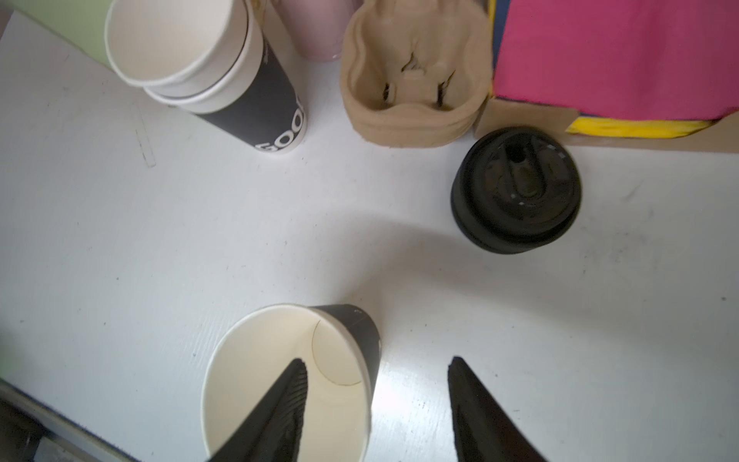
<question>State the up/down offset of the pink napkin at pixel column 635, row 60 from the gripper's pointing line in the tool frame.</question>
<answer>Jog 11 cm up.</answer>
<question>You're looking through the wrist camera. How would you move to aim straight at the black lid at pixel column 517, row 189?</question>
<answer>Correction is 11 cm to the right and 3 cm up.</answer>
<question>Would a 20 cm advance of the TCP along its approach vector fall short of the pink napkin? Yes or no?</question>
<answer>no</answer>
<question>please estimate depth for the black lid at pixel column 517, row 189</question>
<answer>19 cm from the camera.</answer>
<question>What left-right shift would put the TCP in line with the pink napkin?</question>
<answer>18 cm to the right or so.</answer>
